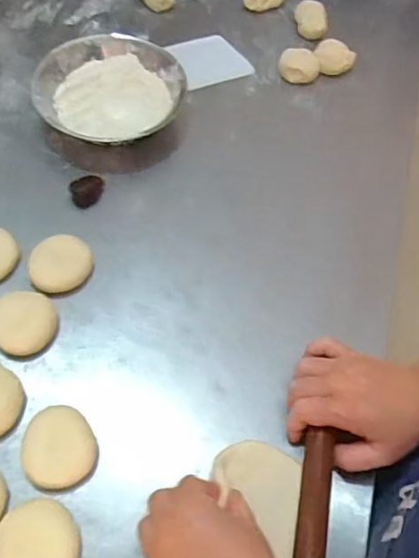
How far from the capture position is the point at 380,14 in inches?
36.66

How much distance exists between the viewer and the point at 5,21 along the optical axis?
79.6cm

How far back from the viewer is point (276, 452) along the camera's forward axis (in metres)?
0.532

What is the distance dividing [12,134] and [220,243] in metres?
0.308

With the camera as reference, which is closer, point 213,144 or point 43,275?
point 43,275

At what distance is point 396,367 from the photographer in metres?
0.517

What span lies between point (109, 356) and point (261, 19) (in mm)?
595

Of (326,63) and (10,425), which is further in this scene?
(326,63)

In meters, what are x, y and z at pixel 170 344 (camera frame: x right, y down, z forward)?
(-0.040, 0.066, 0.571)

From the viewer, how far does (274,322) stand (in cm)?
62.2

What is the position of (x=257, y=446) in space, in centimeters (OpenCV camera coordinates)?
(4.3, 15.3, 53.1)

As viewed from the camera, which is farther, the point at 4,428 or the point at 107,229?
the point at 107,229

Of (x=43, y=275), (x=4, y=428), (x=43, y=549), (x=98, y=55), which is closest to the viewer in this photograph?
(x=43, y=549)

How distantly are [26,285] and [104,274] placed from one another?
84mm

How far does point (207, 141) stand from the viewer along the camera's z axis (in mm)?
698

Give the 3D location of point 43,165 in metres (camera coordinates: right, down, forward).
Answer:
(-0.210, -0.143, 0.683)

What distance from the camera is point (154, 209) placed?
2.123 feet

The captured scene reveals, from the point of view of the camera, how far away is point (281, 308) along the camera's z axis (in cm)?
63.5

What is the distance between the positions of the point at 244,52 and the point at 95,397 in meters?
0.549

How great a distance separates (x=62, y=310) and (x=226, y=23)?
53.8cm

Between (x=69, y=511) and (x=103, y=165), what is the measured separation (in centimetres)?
39.0

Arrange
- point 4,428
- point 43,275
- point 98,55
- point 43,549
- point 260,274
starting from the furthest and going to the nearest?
point 98,55 > point 260,274 > point 43,275 > point 4,428 > point 43,549

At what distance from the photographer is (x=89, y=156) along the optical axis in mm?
682
